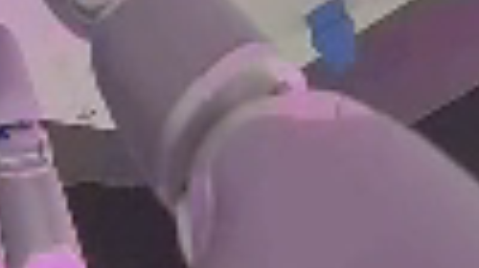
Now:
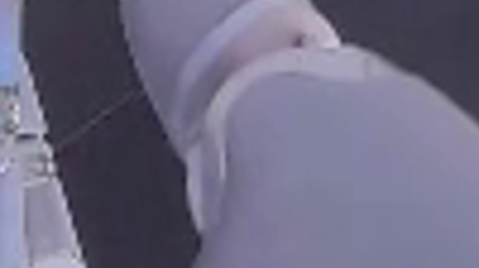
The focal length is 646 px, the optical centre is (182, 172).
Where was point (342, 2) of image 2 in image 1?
out of view
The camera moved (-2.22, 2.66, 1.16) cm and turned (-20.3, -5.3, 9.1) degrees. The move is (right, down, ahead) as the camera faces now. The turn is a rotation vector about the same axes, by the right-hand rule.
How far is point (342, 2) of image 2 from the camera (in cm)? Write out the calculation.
Same point in image 1: out of view, so can't triangulate
Depth ≈ 93.0 cm
